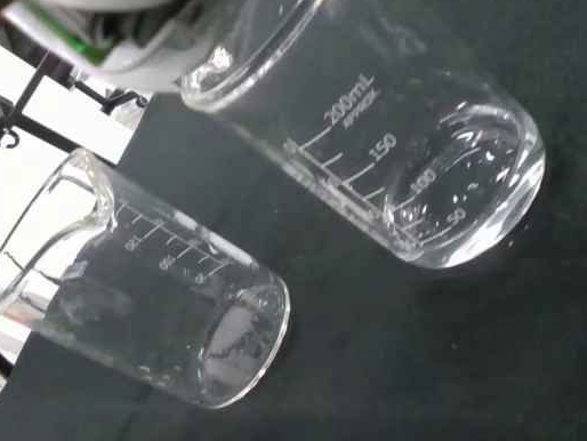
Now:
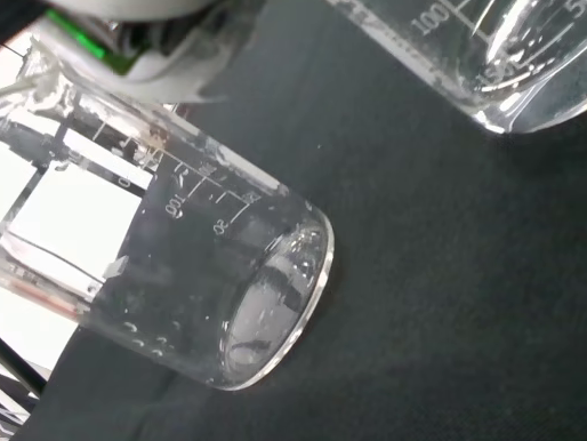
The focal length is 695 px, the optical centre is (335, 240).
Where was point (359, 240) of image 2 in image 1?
[309, 309]
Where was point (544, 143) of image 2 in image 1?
[433, 277]
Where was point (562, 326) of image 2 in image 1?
[432, 408]
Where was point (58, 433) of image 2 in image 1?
[40, 416]
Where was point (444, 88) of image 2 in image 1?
[374, 237]
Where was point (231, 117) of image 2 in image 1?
[191, 144]
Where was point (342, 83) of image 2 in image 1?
hidden
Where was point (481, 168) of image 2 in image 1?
[394, 280]
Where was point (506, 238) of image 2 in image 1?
[406, 339]
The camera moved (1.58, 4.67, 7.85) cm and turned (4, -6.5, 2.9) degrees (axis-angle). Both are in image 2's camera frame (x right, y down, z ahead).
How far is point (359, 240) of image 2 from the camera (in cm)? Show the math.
In image 1: (309, 309)
Lens distortion: small
With the camera's turn undone = (309, 309) rotated by (-4, 6.5, -2.9) degrees = (393, 358)
Shift in y = 358 - 240 = 118 px
Pixels from centre = 358 - 240 = 118 px
Depth = (focal length * move down - pixels from centre * move ahead) / shift = (695 * 4.67 - 118 * 7.85) / 118 = (3245.65 - 926.3) / 118 = 2319.35 / 118 = 19.7 cm
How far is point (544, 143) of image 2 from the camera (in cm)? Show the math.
In image 1: (433, 277)
Lens distortion: small
With the camera's turn undone = (433, 277) rotated by (-4, 6.5, -2.9) degrees = (519, 320)
Shift in y = 320 - 143 = 177 px
Pixels from centre = 320 - 240 = 80 px
Depth = (focal length * move down - pixels from centre * move ahead) / shift = (695 * 4.67 - 80 * 7.85) / 177 = (3245.65 - 628) / 177 = 2617.65 / 177 = 14.8 cm
